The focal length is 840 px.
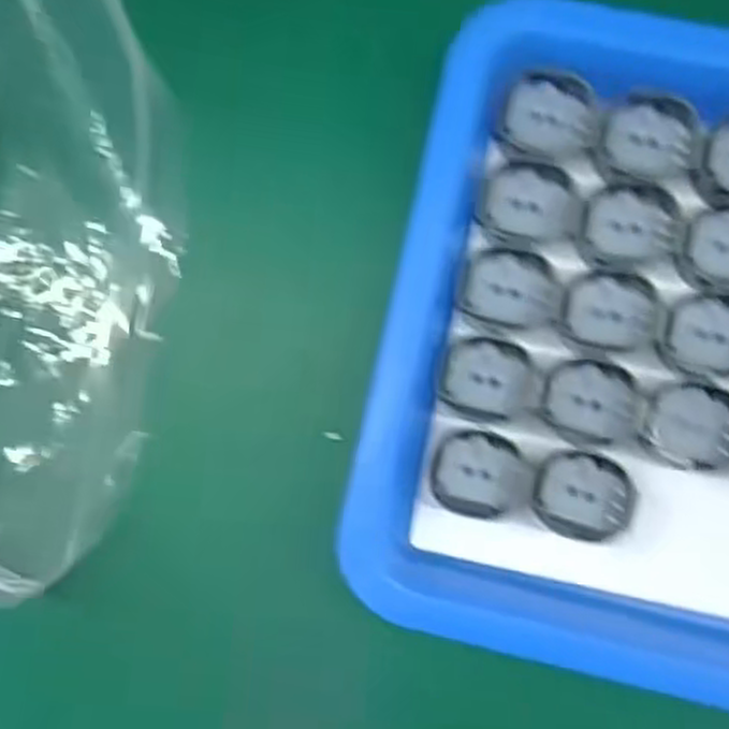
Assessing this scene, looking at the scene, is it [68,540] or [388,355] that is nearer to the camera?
[388,355]

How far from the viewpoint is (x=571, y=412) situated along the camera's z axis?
237 millimetres

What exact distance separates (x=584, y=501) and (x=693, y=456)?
33 mm

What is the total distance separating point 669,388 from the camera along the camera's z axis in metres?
0.236

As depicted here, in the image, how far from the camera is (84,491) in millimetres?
257

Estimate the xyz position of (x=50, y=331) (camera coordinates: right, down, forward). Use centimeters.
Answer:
(-9.7, -1.0, 25.9)

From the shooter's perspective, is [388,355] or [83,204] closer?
[388,355]

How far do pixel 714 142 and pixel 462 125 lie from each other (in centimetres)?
7.4

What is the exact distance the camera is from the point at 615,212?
24.2 cm

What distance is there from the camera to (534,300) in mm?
241

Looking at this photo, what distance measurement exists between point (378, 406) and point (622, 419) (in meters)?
0.070

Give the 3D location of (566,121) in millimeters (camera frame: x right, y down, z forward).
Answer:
(59, -71, 243)

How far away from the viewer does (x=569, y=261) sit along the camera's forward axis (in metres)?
0.238

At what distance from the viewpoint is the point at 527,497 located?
23.7cm

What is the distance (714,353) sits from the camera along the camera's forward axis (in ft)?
0.773

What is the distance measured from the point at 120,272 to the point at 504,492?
0.443 feet

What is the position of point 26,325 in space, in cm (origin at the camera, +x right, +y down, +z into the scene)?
(-10.4, -1.2, 25.7)

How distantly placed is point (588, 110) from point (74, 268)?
0.163m

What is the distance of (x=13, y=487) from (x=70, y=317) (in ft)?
0.182

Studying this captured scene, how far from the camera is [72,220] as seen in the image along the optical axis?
0.261 metres
